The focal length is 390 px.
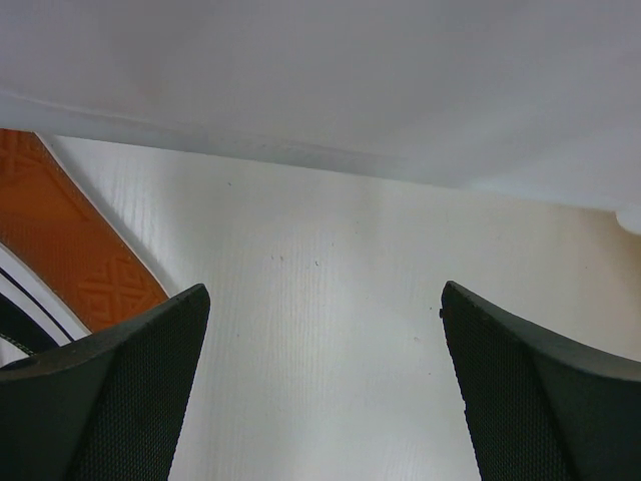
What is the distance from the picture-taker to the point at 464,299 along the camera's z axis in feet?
0.414

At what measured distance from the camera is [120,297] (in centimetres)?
22.2

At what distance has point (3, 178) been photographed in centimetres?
19.5

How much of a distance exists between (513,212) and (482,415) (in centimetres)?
29.5

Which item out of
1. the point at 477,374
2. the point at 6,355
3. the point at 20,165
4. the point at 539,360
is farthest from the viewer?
the point at 6,355

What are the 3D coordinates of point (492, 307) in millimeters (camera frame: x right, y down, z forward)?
(49, 19, 116)

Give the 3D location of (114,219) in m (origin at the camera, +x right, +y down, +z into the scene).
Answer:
(-0.137, -0.014, 0.253)

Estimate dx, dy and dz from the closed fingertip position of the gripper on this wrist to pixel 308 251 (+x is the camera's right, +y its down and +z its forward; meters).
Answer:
(-0.011, -0.012, 0.153)

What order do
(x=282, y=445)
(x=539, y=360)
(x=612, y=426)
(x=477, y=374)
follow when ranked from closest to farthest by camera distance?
(x=612, y=426)
(x=539, y=360)
(x=477, y=374)
(x=282, y=445)

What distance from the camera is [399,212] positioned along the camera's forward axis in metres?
0.324

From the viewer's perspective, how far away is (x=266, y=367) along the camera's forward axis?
305 mm

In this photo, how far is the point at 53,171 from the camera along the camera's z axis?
22.0 centimetres

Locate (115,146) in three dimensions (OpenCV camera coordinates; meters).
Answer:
(-0.133, -0.060, 0.246)

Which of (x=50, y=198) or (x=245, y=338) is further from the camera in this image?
(x=245, y=338)

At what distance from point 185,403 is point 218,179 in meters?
0.175

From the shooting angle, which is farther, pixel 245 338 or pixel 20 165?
pixel 245 338

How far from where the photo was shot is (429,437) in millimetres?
374

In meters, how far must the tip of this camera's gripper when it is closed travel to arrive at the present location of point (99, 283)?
0.139

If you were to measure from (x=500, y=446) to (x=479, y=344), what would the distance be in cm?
2.7

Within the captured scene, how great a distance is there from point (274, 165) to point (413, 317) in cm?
17.7

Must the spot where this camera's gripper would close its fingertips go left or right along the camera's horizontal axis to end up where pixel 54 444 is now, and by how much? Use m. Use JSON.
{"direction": "left", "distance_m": 0.046}

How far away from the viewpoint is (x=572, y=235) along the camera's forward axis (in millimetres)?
396

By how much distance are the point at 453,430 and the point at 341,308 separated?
0.185 meters

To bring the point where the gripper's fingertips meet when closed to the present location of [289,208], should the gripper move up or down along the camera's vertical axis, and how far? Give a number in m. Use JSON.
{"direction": "up", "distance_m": 0.043}

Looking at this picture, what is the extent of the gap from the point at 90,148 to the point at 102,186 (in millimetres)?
24

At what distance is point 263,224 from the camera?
0.287 metres

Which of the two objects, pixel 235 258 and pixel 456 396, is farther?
pixel 456 396
